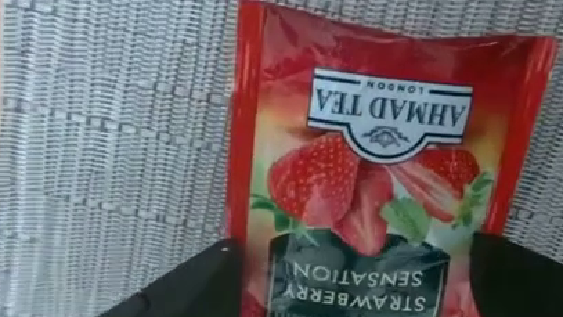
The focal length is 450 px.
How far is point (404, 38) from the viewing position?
8.1cm

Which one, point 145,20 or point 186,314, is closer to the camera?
point 186,314

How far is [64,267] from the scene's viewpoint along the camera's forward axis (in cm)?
10.8

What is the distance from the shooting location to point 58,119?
0.098m

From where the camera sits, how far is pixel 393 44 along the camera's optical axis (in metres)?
0.081

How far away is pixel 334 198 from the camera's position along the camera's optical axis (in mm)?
95

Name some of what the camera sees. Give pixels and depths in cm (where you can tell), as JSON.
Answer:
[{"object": "red strawberry tea sachet", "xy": [381, 193]}, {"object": "grey mat", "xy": [116, 96], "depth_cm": 9.6}]

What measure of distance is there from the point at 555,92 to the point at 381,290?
0.054 metres

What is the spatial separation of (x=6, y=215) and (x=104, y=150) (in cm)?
2.9

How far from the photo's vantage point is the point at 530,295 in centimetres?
7.7

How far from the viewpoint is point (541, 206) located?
87mm

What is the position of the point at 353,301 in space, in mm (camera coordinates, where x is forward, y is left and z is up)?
(99, -16, -32)

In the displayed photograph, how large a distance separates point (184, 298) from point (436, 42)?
6.3 centimetres

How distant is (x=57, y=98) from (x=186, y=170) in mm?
30

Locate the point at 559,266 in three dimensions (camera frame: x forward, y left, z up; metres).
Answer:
(0.078, -0.051, -0.020)

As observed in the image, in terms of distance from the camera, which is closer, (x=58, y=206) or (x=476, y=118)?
(x=476, y=118)

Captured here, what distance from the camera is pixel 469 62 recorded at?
0.078 metres
